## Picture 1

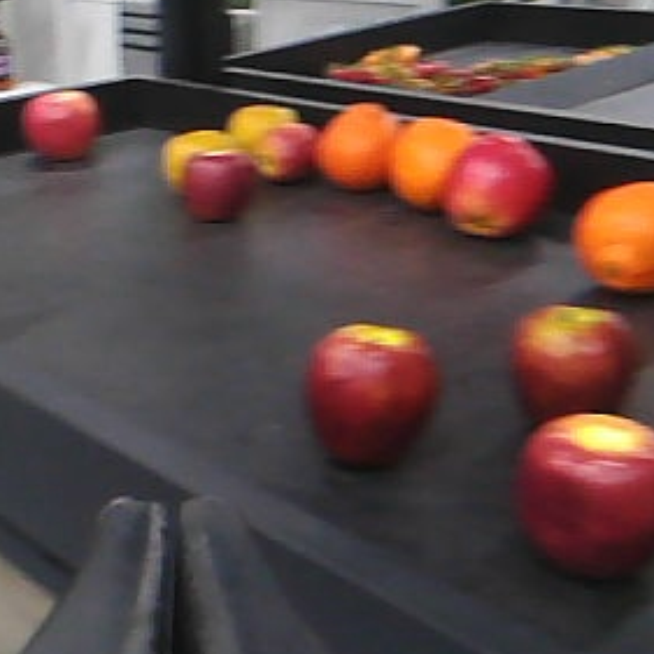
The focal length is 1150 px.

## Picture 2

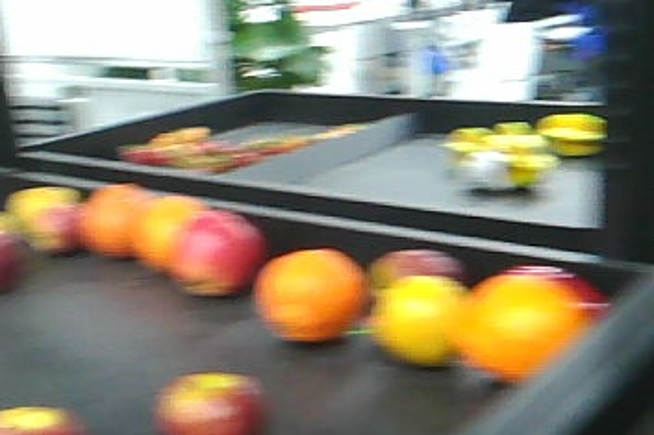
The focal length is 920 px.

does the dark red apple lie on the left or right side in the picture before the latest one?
Left.
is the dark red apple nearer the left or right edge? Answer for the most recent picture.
Left.
